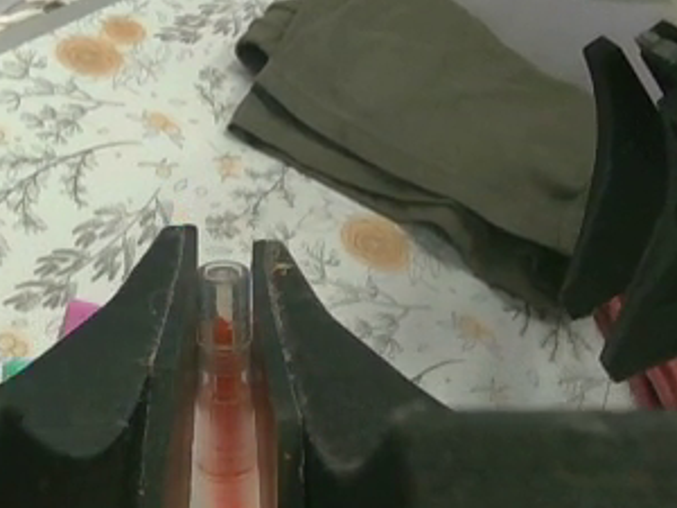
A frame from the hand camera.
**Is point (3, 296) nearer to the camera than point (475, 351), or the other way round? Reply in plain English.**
Between point (3, 296) and point (475, 351), the nearer to the camera turns out to be point (3, 296).

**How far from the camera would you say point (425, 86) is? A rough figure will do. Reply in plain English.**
Looking through the camera, point (425, 86) is about 55 centimeters away.

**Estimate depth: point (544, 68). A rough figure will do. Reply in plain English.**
In camera coordinates, point (544, 68) has a depth of 71 centimeters.

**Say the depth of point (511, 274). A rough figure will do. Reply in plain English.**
The depth of point (511, 274) is 50 centimeters.

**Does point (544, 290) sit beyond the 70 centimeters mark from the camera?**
No.

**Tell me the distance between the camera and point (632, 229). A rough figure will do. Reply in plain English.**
The picture puts point (632, 229) at a depth of 40 centimeters.

